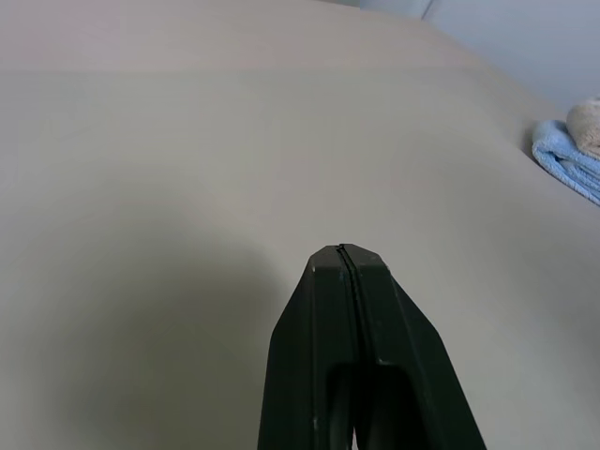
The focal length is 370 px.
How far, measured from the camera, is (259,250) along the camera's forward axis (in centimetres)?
15.7

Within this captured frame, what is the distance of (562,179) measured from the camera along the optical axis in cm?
35.0

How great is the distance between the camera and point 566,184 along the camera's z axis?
1.148ft

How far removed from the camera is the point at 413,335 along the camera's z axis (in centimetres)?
6.3

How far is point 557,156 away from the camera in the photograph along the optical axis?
1.150 feet

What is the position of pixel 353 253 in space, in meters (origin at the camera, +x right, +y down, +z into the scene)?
(0.012, 0.006, 0.083)

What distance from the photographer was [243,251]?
154 mm

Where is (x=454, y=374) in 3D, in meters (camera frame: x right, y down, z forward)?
(0.025, 0.024, 0.060)

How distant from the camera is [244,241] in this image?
0.158m

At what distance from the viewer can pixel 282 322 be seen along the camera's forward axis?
7.1 centimetres

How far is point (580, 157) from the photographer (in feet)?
1.108
